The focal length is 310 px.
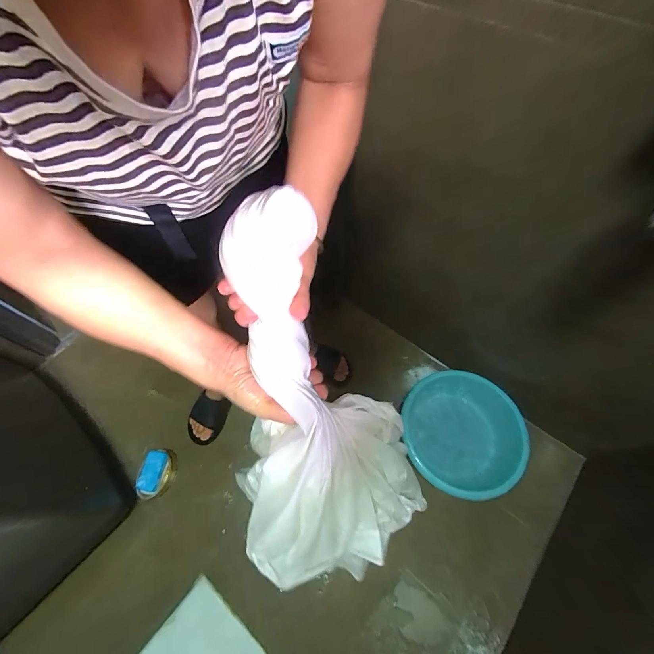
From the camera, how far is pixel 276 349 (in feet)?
1.016

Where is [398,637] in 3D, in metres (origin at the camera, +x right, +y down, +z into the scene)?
(0.181, 0.783, 0.780)

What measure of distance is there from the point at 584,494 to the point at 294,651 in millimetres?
872

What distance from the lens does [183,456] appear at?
1.036 meters

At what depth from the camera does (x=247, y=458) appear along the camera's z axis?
103.5 cm

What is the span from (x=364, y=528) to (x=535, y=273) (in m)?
0.731

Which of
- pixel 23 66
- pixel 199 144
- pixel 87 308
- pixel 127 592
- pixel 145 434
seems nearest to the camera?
pixel 23 66

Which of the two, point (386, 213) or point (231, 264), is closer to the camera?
point (231, 264)

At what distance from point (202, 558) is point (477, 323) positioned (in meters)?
1.099

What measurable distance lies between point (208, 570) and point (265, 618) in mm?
197

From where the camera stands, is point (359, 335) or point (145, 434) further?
point (359, 335)

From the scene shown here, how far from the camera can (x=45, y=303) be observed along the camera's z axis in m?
0.281

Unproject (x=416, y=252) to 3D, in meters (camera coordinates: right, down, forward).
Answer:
(0.366, -0.304, 1.272)

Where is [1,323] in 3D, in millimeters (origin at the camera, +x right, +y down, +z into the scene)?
(-1001, -12, 951)

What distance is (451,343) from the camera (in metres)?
1.205

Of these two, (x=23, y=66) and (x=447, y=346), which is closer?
(x=23, y=66)

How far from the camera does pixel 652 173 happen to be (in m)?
0.392

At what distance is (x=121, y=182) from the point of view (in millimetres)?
237

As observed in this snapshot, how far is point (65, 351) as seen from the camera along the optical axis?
112.6cm

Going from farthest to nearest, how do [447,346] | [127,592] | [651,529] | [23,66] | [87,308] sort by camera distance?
[447,346], [127,592], [651,529], [87,308], [23,66]

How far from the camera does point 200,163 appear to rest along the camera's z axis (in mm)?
257

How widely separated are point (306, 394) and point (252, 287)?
118 millimetres

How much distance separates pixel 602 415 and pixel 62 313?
40.84 inches
